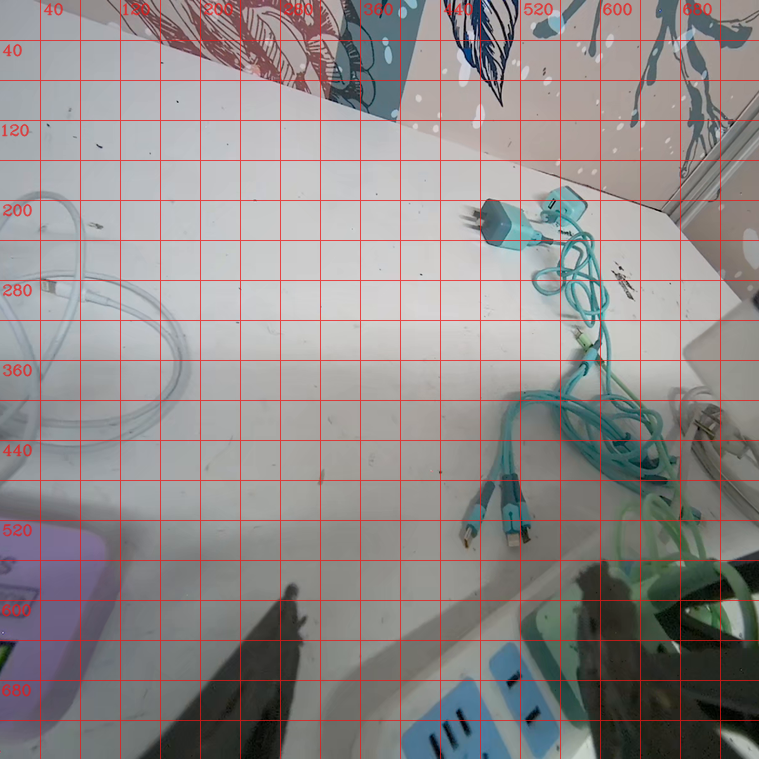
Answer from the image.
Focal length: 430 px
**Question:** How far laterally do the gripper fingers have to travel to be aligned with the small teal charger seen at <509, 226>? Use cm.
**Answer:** 7.6 right

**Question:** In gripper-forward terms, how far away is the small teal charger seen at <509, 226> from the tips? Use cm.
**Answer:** 36.9

